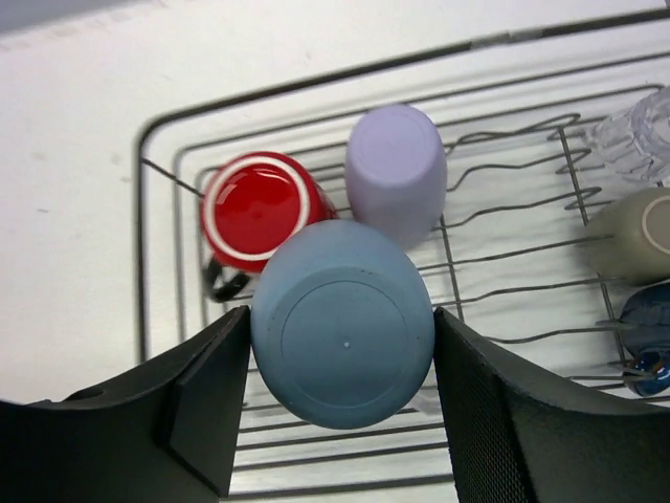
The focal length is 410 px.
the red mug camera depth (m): 0.267
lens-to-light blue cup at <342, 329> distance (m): 0.116
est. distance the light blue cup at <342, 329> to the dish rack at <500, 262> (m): 0.264
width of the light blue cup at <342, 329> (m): 0.055
